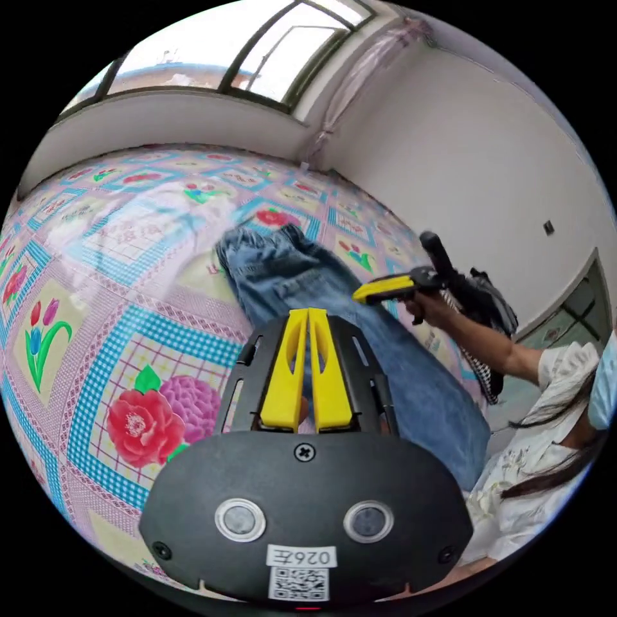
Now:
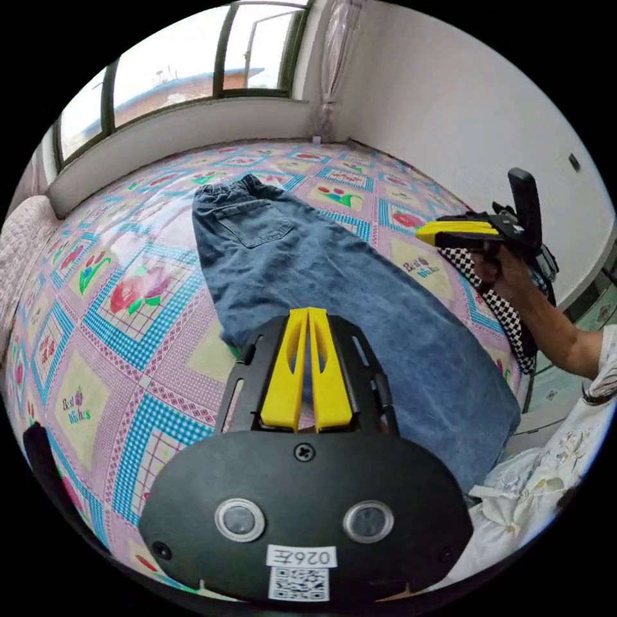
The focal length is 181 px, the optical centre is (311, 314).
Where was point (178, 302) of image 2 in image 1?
hidden
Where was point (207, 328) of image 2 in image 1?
hidden
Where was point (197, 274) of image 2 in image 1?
hidden
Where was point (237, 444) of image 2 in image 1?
on the gripper
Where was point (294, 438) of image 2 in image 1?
on the gripper
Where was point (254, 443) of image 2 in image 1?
on the gripper
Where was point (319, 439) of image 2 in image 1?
on the gripper
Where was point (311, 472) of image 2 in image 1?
on the gripper
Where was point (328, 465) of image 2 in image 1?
on the gripper
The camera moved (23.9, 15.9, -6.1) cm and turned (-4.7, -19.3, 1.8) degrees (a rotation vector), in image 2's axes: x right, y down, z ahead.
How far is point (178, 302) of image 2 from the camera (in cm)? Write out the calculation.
Same point in image 1: hidden, so can't triangulate
Depth by eye ≈ 26.1 cm
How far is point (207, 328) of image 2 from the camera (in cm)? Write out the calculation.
Same point in image 1: hidden, so can't triangulate
Depth by eye ≈ 24.6 cm
